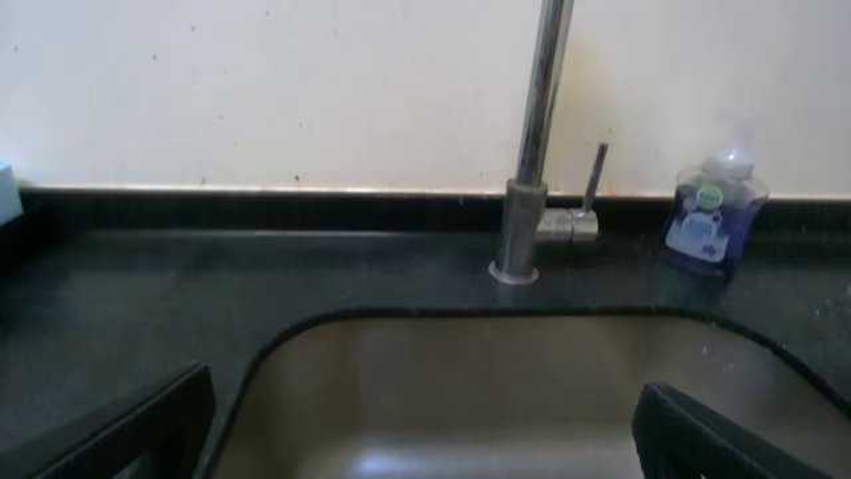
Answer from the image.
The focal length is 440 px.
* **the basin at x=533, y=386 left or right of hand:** Right.
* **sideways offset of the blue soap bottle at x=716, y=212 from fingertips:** Right by 0.230 m.
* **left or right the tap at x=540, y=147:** Right.
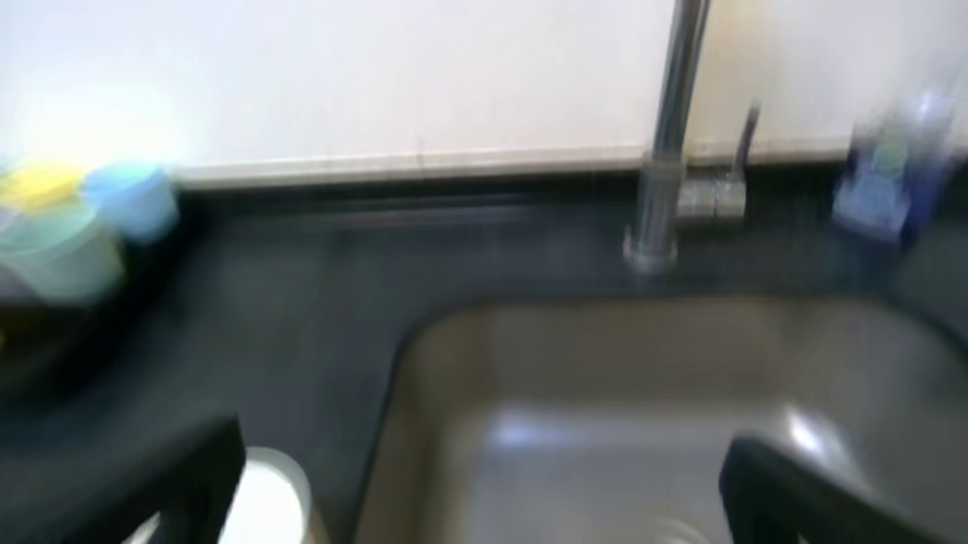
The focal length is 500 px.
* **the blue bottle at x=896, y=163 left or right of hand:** Right.
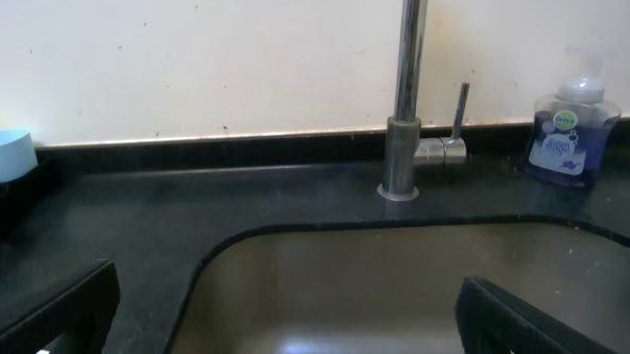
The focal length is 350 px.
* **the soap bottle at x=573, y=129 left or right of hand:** Right.
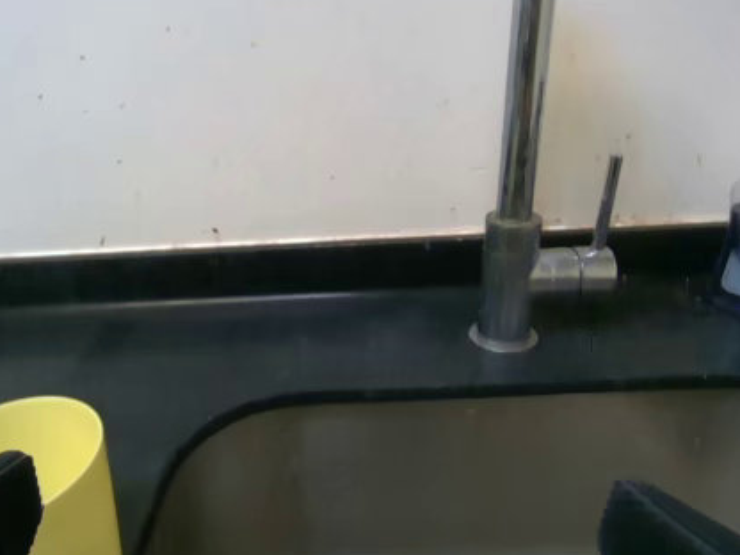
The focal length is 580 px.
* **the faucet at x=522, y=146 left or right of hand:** Right.
